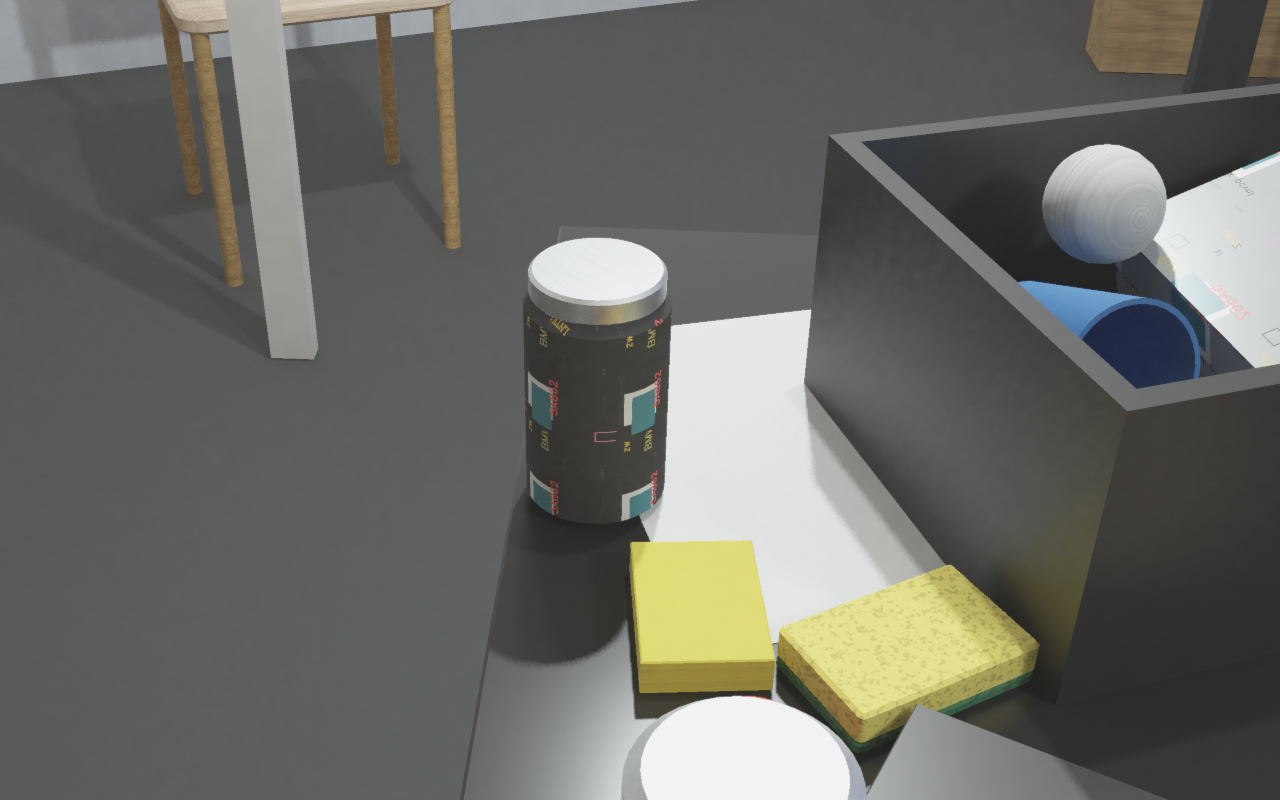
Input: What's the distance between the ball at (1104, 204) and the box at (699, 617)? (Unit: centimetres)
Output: 31.7cm
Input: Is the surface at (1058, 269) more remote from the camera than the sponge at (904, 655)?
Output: yes
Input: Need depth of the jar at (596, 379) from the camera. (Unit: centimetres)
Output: 76.3cm
